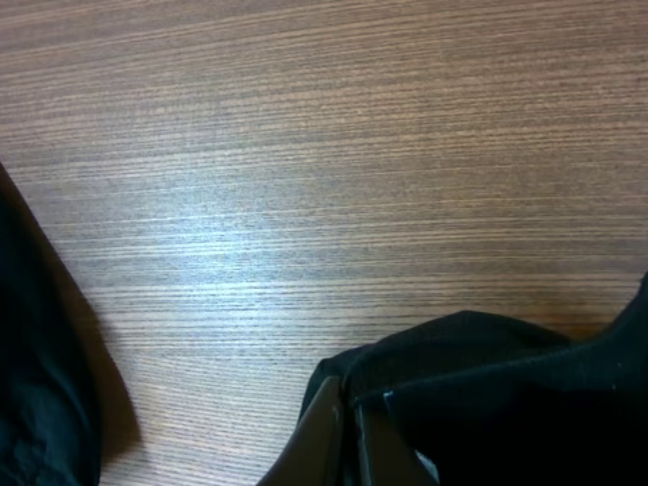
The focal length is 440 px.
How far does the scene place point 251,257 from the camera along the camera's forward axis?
0.714 feet

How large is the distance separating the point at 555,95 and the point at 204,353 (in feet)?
0.666

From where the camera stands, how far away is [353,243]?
205 millimetres

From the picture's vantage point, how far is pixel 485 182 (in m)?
0.192

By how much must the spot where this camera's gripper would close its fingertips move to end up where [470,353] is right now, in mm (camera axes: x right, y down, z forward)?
(57, 13, 89)

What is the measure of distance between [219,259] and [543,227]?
15.2cm

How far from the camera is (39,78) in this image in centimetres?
26.5

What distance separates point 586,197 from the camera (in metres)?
0.180

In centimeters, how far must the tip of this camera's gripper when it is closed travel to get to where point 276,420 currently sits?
12.3

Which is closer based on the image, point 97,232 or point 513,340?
point 513,340

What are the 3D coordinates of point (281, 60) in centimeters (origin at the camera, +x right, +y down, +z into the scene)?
(-2.1, -9.3, 22.5)

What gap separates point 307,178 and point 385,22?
0.282 ft

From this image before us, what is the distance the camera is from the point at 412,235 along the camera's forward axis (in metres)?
0.198

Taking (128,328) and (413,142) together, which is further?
(128,328)

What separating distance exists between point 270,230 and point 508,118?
122mm

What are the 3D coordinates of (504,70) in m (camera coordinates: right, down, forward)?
(0.083, -0.079, 0.195)

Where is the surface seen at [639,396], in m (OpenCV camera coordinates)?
(0.130, 0.063, 0.170)

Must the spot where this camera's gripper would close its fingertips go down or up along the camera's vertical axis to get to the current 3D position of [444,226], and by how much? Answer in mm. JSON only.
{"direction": "up", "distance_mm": 42}

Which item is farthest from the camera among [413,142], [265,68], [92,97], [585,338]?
[92,97]

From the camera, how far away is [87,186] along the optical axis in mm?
248

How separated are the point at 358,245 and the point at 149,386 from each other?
12.7 cm

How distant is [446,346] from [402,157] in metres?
0.088

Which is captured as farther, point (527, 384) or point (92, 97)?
point (92, 97)

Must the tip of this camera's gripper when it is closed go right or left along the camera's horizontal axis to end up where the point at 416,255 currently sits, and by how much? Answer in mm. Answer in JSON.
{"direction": "right", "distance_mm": 36}

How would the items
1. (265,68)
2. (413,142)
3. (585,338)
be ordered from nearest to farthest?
(585,338) → (413,142) → (265,68)

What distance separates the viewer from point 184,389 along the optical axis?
219 mm

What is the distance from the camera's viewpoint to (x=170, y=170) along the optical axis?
0.235m
